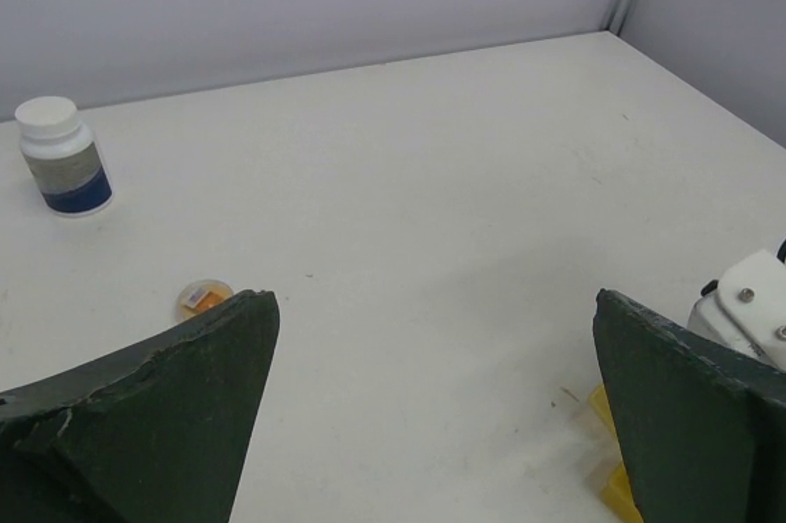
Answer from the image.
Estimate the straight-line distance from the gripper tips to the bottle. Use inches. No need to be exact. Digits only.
15
